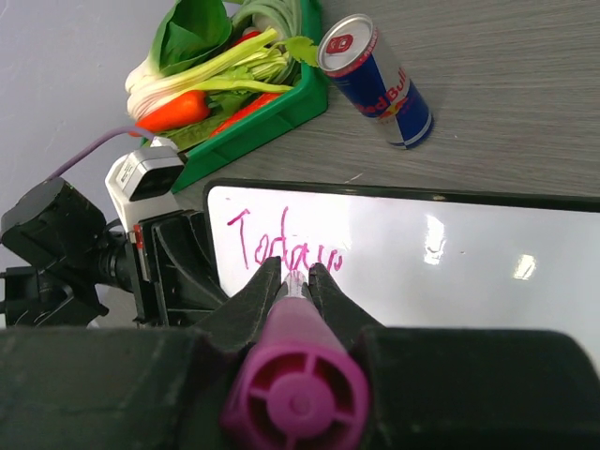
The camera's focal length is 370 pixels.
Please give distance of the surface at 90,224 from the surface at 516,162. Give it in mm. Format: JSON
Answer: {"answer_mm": 375}
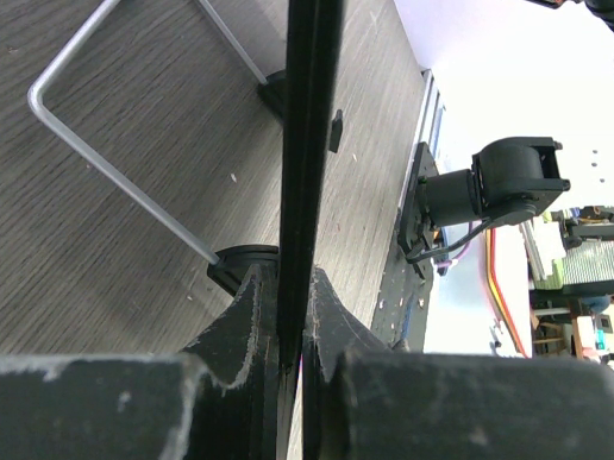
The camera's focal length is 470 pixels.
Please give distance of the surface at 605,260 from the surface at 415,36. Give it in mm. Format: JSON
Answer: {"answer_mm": 4668}
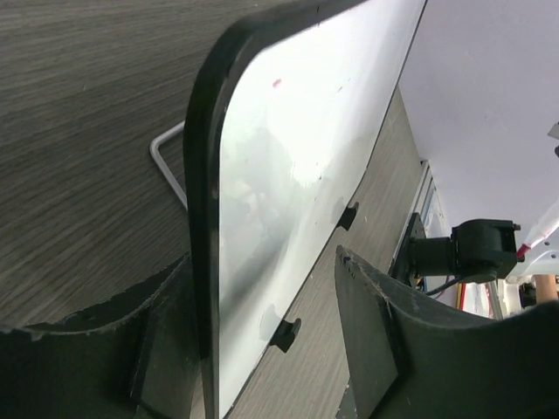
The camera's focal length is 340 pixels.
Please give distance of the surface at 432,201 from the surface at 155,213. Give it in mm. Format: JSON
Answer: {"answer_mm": 711}
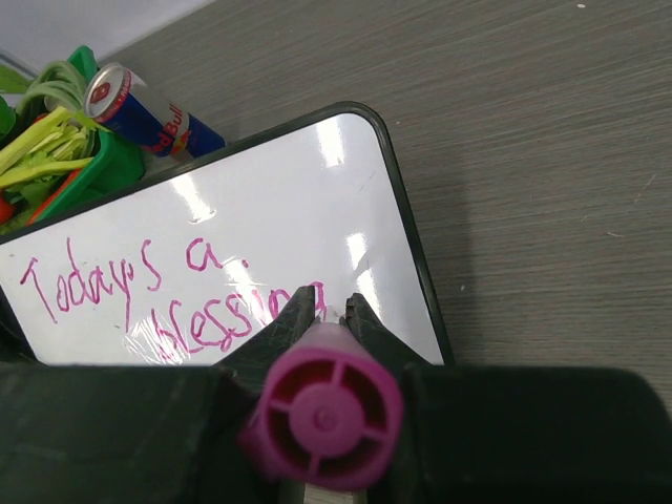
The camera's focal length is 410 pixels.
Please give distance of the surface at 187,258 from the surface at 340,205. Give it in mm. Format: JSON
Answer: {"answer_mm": 101}
